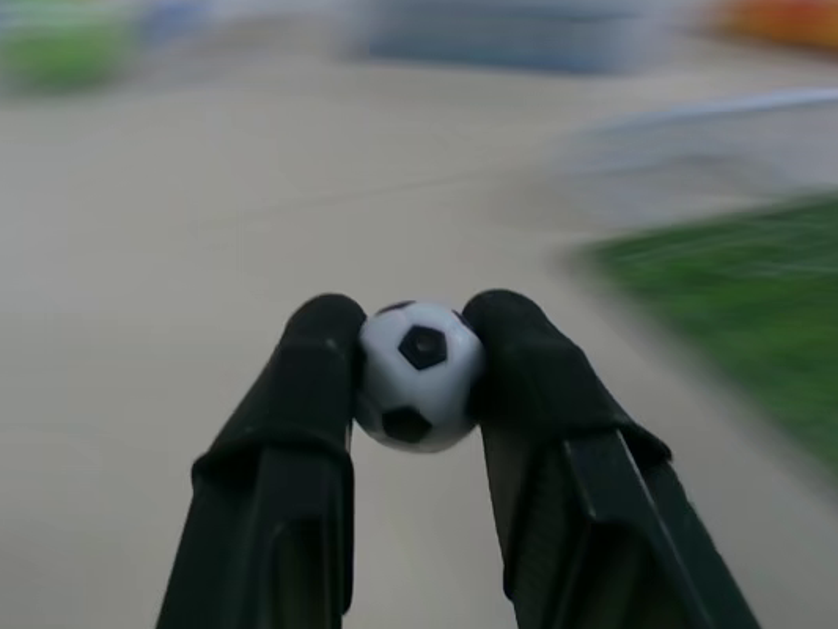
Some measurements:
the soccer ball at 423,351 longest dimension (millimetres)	20
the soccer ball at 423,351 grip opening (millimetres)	14
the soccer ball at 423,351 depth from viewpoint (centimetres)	8
